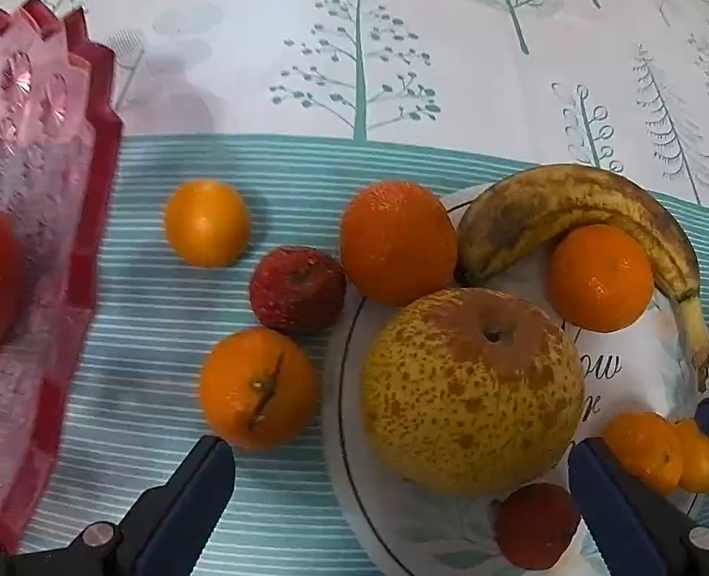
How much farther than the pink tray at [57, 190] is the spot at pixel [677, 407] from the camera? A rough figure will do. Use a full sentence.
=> The extra depth of the spot at pixel [677, 407] over the pink tray at [57, 190] is 3 centimeters.
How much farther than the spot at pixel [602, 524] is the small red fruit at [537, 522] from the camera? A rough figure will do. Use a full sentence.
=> The extra depth of the small red fruit at [537, 522] over the spot at pixel [602, 524] is 5 centimeters.
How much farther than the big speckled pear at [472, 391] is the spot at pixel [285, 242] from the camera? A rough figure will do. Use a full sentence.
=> The extra depth of the spot at pixel [285, 242] over the big speckled pear at [472, 391] is 7 centimeters.
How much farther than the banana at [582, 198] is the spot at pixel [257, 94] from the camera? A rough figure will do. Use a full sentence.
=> The extra depth of the spot at pixel [257, 94] over the banana at [582, 198] is 4 centimeters.
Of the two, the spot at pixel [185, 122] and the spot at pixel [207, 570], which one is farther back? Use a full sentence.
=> Of the spot at pixel [185, 122] and the spot at pixel [207, 570], the one farther from the camera is the spot at pixel [185, 122].
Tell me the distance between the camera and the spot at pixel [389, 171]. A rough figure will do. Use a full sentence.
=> The z-distance from the camera to the spot at pixel [389, 171] is 20 centimeters.
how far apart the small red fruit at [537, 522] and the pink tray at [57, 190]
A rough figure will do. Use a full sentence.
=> The Euclidean distance from the small red fruit at [537, 522] to the pink tray at [57, 190] measures 22 centimeters.
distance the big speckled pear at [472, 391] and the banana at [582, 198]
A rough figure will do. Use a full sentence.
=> The actual distance between the big speckled pear at [472, 391] and the banana at [582, 198] is close to 11 centimeters.
